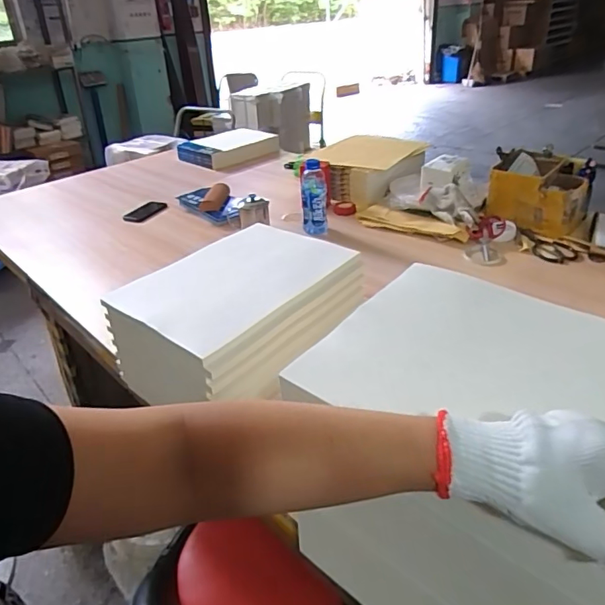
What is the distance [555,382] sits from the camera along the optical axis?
0.485 m

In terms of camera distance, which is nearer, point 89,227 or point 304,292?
point 304,292

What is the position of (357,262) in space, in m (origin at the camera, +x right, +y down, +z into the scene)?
(0.096, -0.075, 0.880)

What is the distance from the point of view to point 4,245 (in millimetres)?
1400

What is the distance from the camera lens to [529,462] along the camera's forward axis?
328mm

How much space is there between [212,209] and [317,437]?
3.912ft

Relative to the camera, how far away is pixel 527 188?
1246 mm

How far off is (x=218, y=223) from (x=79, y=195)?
655 mm

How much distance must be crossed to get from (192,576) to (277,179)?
1.256 m

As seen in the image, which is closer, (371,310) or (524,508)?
(524,508)

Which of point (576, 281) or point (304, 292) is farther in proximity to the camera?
point (576, 281)

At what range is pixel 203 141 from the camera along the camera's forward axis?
2084 mm

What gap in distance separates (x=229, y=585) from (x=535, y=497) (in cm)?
70.7

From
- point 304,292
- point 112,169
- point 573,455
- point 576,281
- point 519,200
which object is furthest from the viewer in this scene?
point 112,169

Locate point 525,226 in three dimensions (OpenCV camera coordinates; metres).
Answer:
(0.576, -0.202, 1.283)

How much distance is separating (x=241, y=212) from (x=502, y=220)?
69.6cm

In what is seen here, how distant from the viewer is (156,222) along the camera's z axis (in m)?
1.495

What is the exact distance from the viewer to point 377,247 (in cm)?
130.9

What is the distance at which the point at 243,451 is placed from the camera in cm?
35.4

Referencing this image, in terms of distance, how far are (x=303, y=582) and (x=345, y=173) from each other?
104.9cm

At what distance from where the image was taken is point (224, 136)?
2133mm

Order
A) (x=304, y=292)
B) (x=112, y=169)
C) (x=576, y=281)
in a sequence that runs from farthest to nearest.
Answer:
(x=112, y=169) > (x=576, y=281) > (x=304, y=292)

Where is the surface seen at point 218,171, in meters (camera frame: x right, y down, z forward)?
(-0.329, -0.512, 1.853)
